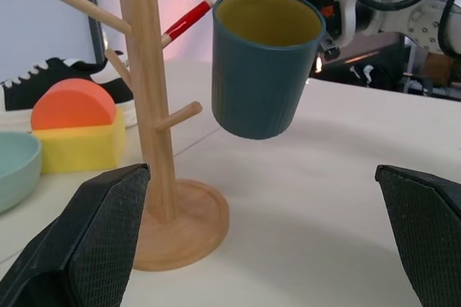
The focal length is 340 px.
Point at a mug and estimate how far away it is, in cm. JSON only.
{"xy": [257, 85], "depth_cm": 24.7}
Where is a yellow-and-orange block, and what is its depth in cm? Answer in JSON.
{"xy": [79, 124], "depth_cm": 42.9}
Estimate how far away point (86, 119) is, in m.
0.43
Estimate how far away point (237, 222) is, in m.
0.34
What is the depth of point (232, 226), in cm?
33.7
